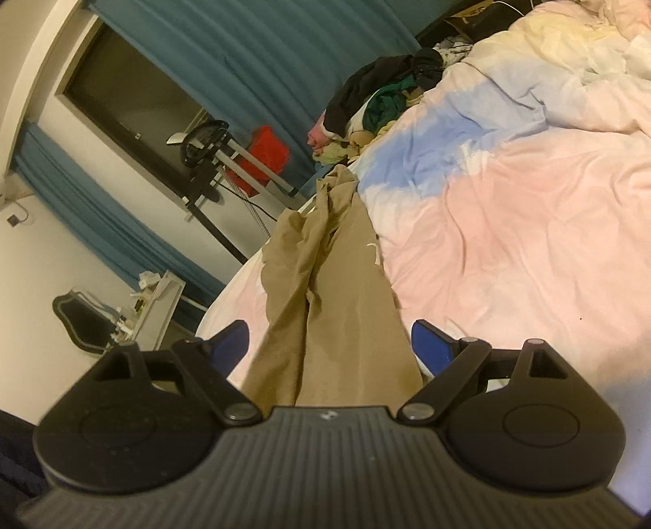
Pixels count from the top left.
1. does the spot at column 431, row 29 sit further than 200 centimetres away from the lens
Return JSON.
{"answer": false}
2. What's the depth of the spot at column 511, row 364 in this frame? Use centimeters. Return JSON.
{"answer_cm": 7.9}
3. Given the spot at column 427, row 65 and the spot at column 114, row 106, return the one closer to the camera. Return JSON.
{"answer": "spot at column 427, row 65"}
